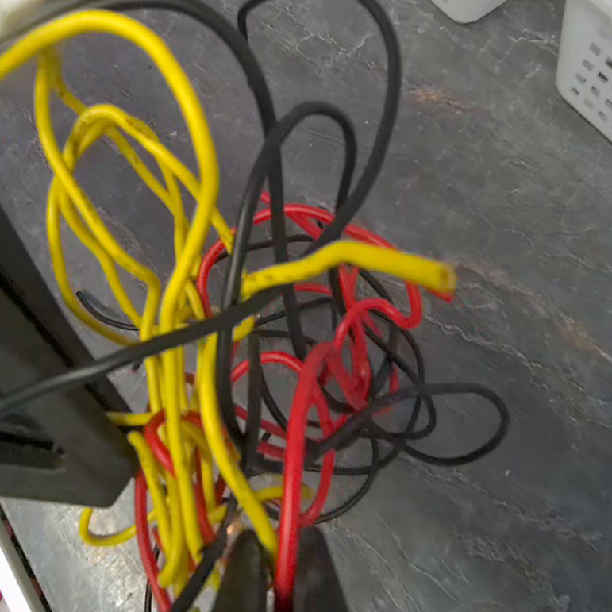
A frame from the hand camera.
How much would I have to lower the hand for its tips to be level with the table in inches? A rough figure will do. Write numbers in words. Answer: Eight inches
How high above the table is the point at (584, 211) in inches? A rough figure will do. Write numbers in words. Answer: Zero inches
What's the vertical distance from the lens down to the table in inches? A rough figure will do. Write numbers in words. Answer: Twelve inches
